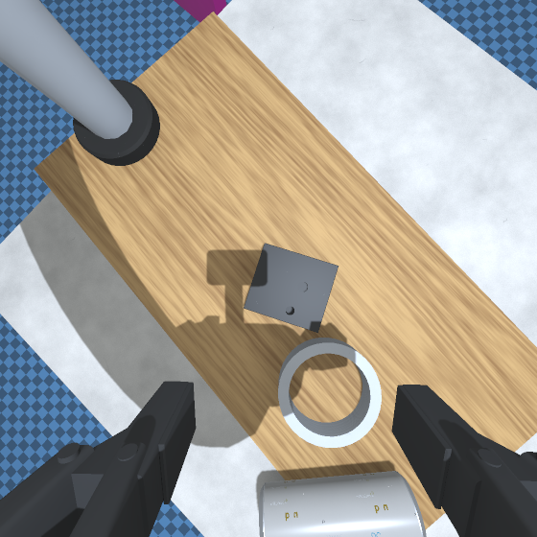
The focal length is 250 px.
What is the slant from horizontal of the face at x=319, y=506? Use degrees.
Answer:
53 degrees.
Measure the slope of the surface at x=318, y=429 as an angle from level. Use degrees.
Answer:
89 degrees.
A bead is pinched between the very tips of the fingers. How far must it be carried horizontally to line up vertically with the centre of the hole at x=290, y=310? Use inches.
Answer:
1 inch.
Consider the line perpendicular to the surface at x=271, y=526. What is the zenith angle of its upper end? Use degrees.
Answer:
32 degrees.
